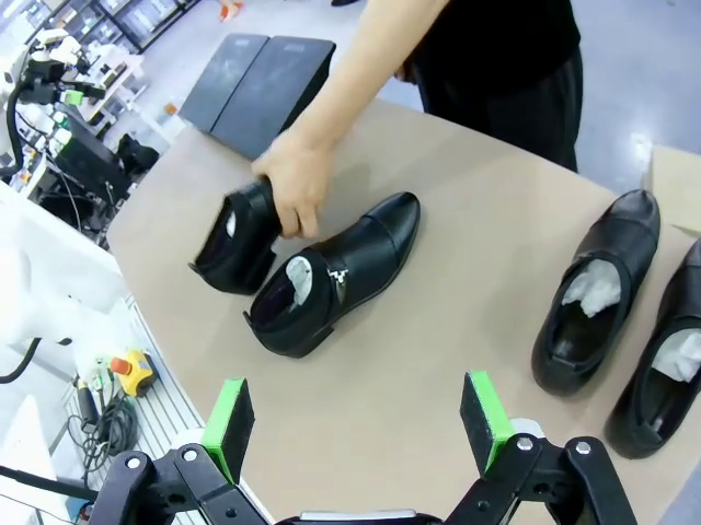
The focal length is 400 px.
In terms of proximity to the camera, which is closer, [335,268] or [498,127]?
[335,268]

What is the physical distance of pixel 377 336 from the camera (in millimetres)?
488

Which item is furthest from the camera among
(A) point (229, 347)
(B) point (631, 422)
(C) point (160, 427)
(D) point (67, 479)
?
(D) point (67, 479)

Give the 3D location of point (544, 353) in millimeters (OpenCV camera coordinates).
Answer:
(175, 76, 324)

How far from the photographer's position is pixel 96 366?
0.81 meters

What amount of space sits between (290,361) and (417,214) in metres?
0.26

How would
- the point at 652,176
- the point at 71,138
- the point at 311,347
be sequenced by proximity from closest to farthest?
1. the point at 311,347
2. the point at 652,176
3. the point at 71,138

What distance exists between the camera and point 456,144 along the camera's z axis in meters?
0.56

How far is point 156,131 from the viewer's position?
3012 mm

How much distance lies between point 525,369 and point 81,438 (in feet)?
3.38

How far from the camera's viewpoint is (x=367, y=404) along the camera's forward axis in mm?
455

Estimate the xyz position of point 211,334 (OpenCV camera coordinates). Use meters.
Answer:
(-0.219, 0.103, 0.606)

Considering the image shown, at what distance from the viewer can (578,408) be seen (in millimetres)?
352

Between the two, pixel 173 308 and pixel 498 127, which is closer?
pixel 498 127

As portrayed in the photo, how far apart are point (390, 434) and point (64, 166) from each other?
296.0cm

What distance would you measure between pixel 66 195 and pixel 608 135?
3.62 m

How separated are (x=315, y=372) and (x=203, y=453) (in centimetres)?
41.7

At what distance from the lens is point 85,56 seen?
2.75 m

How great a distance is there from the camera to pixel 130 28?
4.27m

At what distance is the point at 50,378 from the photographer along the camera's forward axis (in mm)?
1662

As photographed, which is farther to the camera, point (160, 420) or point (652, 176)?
point (652, 176)

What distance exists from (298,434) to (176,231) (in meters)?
0.50

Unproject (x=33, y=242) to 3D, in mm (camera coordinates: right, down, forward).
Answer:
(-1520, -131, 1486)
